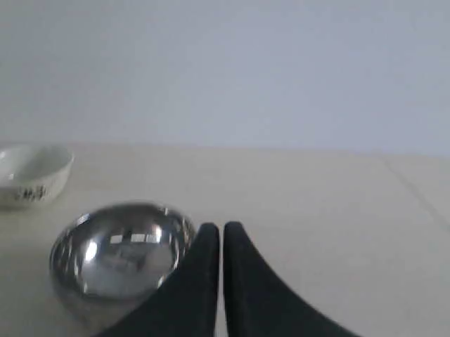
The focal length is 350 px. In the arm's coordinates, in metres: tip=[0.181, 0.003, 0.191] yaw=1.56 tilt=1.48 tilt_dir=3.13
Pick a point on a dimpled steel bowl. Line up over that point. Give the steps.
Dimpled steel bowl: pixel (121, 254)
Where the gripper would land: below the picture
Error right in the picture: about -0.095 m
Error up in the picture: about 0.189 m
Picture right, in the arm's axes = (cos(yaw), sin(yaw)) = (cos(1.56), sin(1.56)) = (0.011, 1.000)
Picture up, in the arm's axes = (-sin(yaw), cos(yaw)) = (-1.000, 0.011)
Move = error right * picture right + error up * picture up = -0.095 * (0.011, 1.000) + 0.189 * (-1.000, 0.011) = (-0.190, -0.093) m
Target = tip + move = (0.181, 0.003) + (-0.190, -0.093) = (-0.009, -0.090) m
Distance to move = sqrt((-0.190)^2 + (-0.093)^2) = 0.212 m
Lined up before the move (within 0.02 m)? 0.212 >= 0.02, so no
